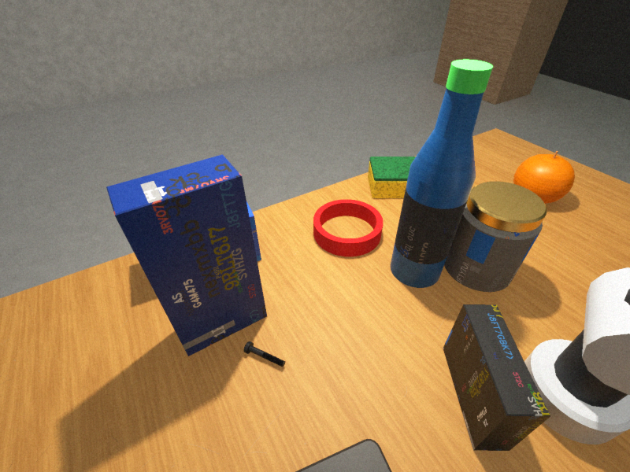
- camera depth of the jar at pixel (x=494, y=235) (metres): 0.326
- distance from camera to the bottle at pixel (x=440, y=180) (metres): 0.295
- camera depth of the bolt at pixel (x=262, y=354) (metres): 0.319
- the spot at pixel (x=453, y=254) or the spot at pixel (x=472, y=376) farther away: spot at pixel (x=453, y=254)
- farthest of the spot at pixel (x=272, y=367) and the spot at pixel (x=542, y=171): spot at pixel (x=542, y=171)
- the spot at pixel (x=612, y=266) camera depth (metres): 0.410
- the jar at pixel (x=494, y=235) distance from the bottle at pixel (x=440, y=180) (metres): 0.087
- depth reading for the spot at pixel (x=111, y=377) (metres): 0.312
